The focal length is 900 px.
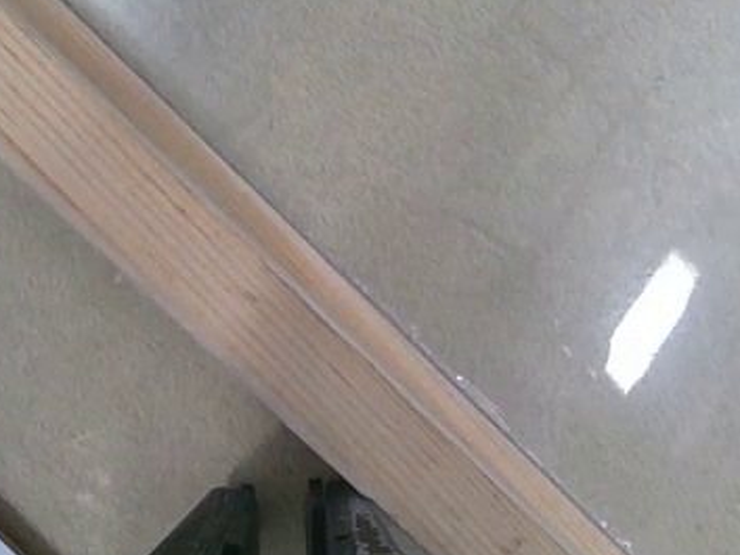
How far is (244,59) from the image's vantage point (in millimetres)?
136

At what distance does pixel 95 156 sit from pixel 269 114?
2.6 centimetres

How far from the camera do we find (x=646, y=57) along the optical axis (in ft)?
0.473

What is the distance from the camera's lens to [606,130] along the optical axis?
0.476 ft

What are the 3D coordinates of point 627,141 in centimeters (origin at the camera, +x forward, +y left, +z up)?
(14.6, -4.1, 2.1)

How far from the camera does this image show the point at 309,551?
0.142 metres

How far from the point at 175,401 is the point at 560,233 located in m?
0.067

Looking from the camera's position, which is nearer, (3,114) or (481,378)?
(3,114)

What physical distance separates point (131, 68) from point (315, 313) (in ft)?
0.149

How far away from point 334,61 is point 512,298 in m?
0.047

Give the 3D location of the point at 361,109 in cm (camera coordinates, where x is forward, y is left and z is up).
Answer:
(13.9, 0.1, 2.5)

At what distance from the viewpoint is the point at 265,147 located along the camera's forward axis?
0.138 m

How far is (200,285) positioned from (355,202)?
0.027 metres

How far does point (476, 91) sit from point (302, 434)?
6.0 cm

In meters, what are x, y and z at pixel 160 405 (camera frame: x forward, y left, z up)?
(0.142, 0.034, -0.021)

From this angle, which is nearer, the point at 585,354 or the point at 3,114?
the point at 3,114

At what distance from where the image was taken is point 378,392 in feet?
0.474

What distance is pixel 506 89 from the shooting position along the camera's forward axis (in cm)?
14.2

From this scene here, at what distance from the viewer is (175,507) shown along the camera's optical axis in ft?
0.475

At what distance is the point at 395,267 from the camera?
14.4 centimetres
